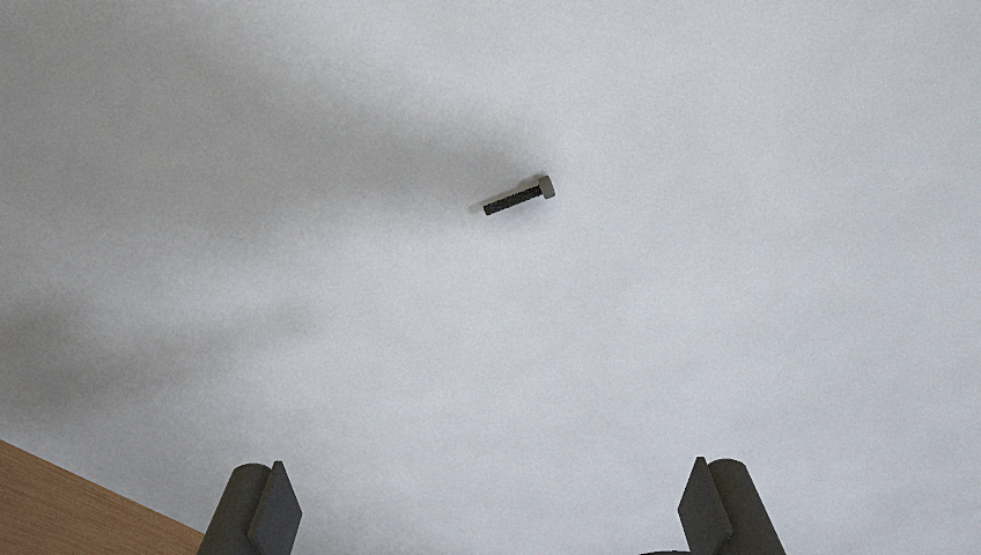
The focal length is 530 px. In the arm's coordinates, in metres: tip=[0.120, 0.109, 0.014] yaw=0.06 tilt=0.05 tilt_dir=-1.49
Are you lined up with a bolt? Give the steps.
Bolt: pixel (522, 197)
Spot straight below the gripper: (487, 217)
Offset right in the picture ≈ 0.012 m
Offset up in the picture ≈ 0.011 m
Picture right, in the arm's axes = (cos(yaw), sin(yaw)) = (cos(0.06), sin(0.06)) = (0.998, 0.060)
Picture up, in the arm's axes = (-sin(yaw), cos(yaw)) = (-0.060, 0.998)
Move = offset right * picture right + offset up * picture up = 0.012 * (0.998, 0.060) + 0.011 * (-0.060, 0.998) = (0.011, 0.012) m
New position = tip + move = (0.120, 0.109) + (0.011, 0.012) = (0.131, 0.121) m
Distance to move = sqrt(0.011^2 + 0.012^2) = 0.016 m
Lined up (within 0.02 m)? 0.016 < 0.02, so yes
